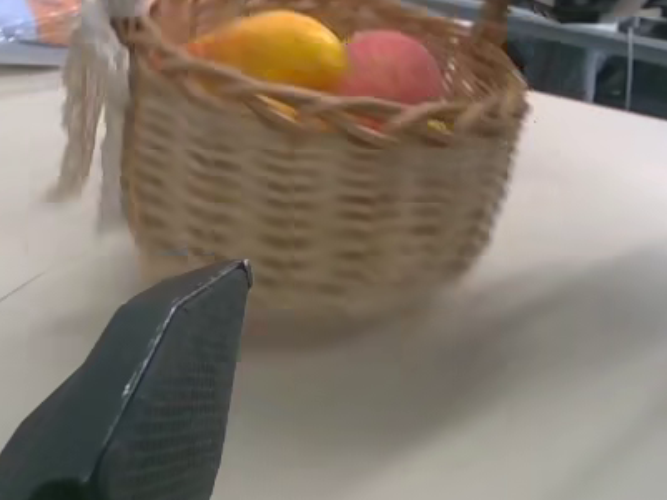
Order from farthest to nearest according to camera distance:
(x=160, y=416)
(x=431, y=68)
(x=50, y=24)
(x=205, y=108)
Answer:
(x=50, y=24) → (x=431, y=68) → (x=205, y=108) → (x=160, y=416)

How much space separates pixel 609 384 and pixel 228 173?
0.213 m

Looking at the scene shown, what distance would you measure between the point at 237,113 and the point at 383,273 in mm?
91

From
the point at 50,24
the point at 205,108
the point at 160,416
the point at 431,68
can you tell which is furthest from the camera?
the point at 50,24

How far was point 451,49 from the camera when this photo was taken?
0.360 metres

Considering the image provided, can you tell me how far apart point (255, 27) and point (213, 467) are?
254 millimetres

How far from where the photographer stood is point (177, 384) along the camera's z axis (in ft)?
0.242

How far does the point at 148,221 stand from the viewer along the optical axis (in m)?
0.283

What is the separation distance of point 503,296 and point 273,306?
151mm

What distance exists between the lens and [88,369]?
68mm

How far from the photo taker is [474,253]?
1.023 ft

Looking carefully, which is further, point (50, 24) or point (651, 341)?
point (50, 24)

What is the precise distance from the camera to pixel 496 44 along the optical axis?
0.330m

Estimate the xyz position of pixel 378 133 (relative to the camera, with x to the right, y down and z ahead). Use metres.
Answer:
(0.016, -0.042, 0.236)

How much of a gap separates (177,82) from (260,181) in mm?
46

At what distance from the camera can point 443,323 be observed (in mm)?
342

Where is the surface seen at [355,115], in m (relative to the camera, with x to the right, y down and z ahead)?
(0.008, -0.048, 0.234)

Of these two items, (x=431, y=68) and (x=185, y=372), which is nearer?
(x=185, y=372)

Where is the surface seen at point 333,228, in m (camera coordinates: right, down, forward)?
(0.000, -0.008, 0.259)

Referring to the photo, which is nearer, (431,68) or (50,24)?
(431,68)

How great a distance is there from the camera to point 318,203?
0.252 meters

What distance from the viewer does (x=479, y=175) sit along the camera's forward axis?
27.6 centimetres

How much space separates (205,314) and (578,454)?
24.3 centimetres
